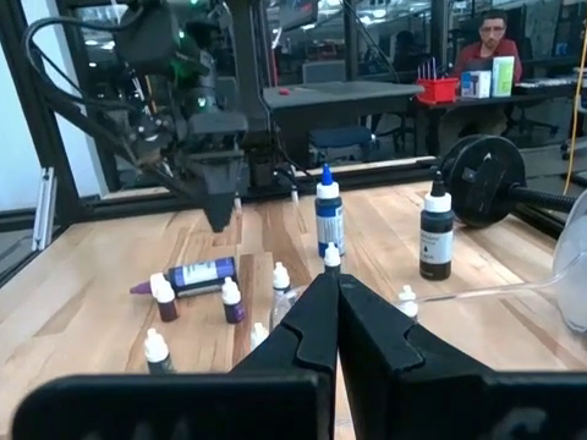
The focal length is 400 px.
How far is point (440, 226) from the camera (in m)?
0.421
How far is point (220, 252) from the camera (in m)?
0.563
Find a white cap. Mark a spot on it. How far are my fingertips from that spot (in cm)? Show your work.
Where the fingertips would meet: pixel (341, 290), depth ≈ 10.9 cm
White cap: pixel (157, 352), depth ≈ 32.7 cm
Forward = object depth − fingertip depth = 32.7 − 10.9 = 21.8 cm
Right of the fingertips ≈ -13.1 cm
Down from the fingertips ≈ 8.9 cm
Total distance = √(forward² + right² + down²) = √(21.8² + (-13.1)² + 8.9²) = 26.9 cm
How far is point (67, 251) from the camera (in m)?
0.617
